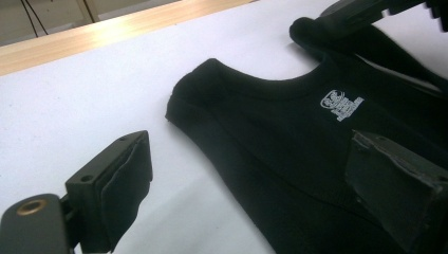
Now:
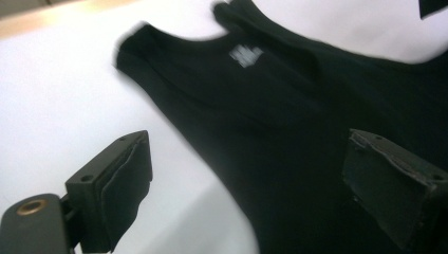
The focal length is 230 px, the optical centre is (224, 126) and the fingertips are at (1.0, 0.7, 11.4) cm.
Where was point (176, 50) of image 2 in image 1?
[249, 94]
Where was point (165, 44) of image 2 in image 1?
[235, 87]
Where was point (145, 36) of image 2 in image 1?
[210, 76]
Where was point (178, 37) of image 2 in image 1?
[250, 76]
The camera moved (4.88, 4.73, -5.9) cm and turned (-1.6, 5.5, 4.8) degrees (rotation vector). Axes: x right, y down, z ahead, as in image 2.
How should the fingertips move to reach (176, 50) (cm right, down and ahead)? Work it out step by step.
Same point in image 1: (249, 94)
Lens distortion: small
Corrected for the turn = (249, 94) rotated by (1.6, -5.5, -4.8) degrees = (224, 87)
Shift in x = 224 − 176 = 48 px
Pixels from centre = 224 − 224 = 0 px
Depth = (focal length × move right − pixels from centre × move ahead) / shift = (230 × 4.88 − 0 × (-5.9)) / 48 = (1122.4 − 0) / 48 = 1122.4 / 48 = 23.4 cm
Right of the camera = (x − centre x) × depth / focal length = (176 − 224) × 23.4 / 230 = -4.9 cm
Down from the camera = (y − centre y) × depth / focal length = (50 − 126) × 23.4 / 230 = -7.7 cm
Offset = (right, down, depth) − fingertips = (-4.9, -7.7, 23.4) − (1.0, 0.7, 11.4) = (-5.9, -8.4, 12.0) cm
Would closing now pinch that exact spot? no
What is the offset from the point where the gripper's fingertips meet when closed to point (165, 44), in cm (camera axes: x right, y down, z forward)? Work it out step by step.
Same point in image 1: (235, 87)
Lens distortion: small
Corrected for the turn = (235, 87) rotated by (1.6, -5.5, -4.8) degrees = (209, 80)
Shift in x = 209 − 165 = 44 px
Pixels from centre = 209 − 224 = -15 px
Depth = (focal length × move right − pixels from centre × move ahead) / shift = (230 × 4.88 − (-15) × (-5.9)) / 44 = (1122.4 − 88.5) / 44 = 1033.9 / 44 = 23.5 cm
Right of the camera = (x − centre x) × depth / focal length = (165 − 224) × 23.5 / 230 = -6.0 cm
Down from the camera = (y − centre y) × depth / focal length = (44 − 126) × 23.5 / 230 = -8.4 cm
Offset = (right, down, depth) − fingertips = (-6.0, -8.4, 23.5) − (1.0, 0.7, 11.4) = (-7.0, -9.1, 12.1) cm
Would closing now pinch that exact spot? no
